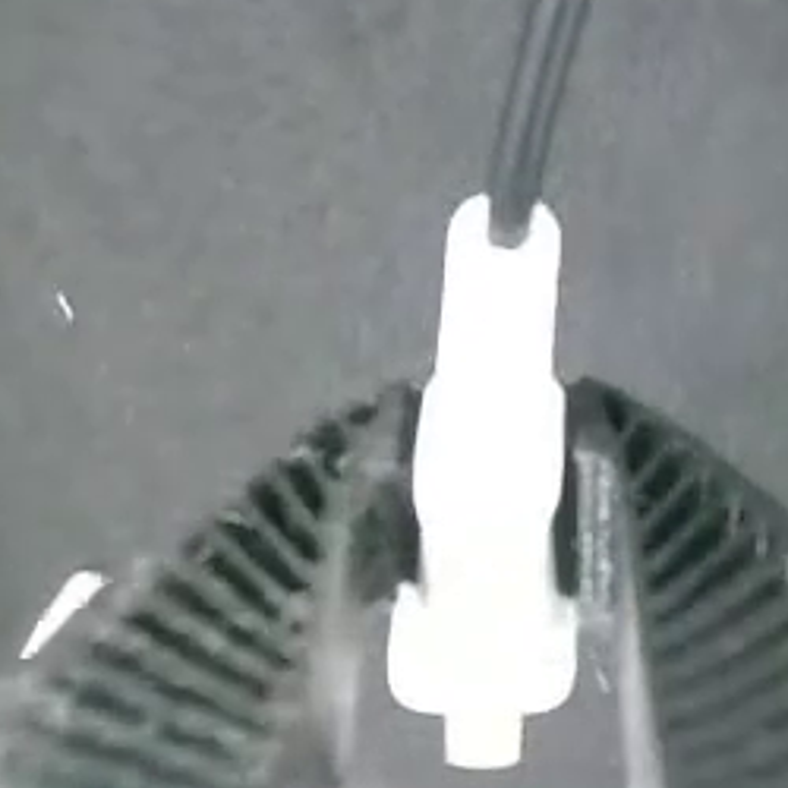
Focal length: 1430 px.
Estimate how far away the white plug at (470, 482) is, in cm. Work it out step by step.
True size ≈ 1.3 cm
Edge pixels: (414, 482), (562, 482)
Size in pixels = 562 - 414 = 148 px
Distance from the camera = focal length × true size / size in pixels = 1430 × 1.3 / 148 = 12.6 cm
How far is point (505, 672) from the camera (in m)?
0.13
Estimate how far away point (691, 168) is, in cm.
18.1
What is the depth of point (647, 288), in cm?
18.9
